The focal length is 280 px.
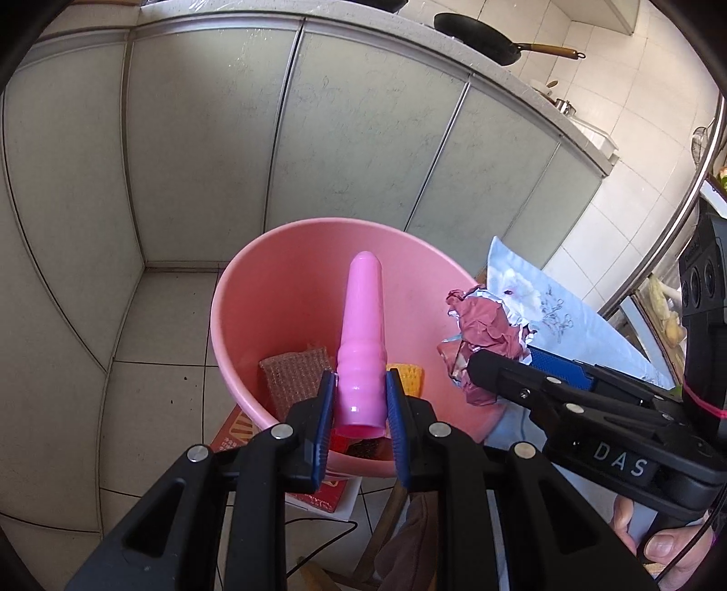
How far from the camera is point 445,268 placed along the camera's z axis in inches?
10.31

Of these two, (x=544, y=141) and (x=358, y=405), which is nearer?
(x=358, y=405)

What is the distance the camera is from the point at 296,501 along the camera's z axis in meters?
0.293

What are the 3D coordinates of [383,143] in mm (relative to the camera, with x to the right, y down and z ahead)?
(53, -387, 576)

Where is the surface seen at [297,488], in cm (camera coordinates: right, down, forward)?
(-1.8, 5.0, 6.5)

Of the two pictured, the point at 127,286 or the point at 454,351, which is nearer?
the point at 454,351

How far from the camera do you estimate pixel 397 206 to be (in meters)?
0.729

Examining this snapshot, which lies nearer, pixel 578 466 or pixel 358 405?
pixel 578 466

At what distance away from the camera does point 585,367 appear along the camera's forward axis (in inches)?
5.01

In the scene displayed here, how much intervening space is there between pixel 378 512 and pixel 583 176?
4.056ft

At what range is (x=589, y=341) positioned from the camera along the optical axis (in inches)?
10.89

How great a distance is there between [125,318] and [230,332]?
68.0cm

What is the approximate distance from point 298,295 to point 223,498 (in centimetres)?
24.0

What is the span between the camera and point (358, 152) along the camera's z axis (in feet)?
1.914

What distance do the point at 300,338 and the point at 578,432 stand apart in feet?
1.013

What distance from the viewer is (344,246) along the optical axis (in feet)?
0.901

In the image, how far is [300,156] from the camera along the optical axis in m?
0.561

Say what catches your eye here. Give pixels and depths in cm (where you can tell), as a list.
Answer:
- pink plastic cylinder (361,328): 13.3 cm
- pink bin (282,272): 25.0 cm
- wrapper (481,328): 14.5 cm
- black pan (477,36)
- red box (327,490): 29.5 cm
- tiled floor (154,363): 54.4 cm
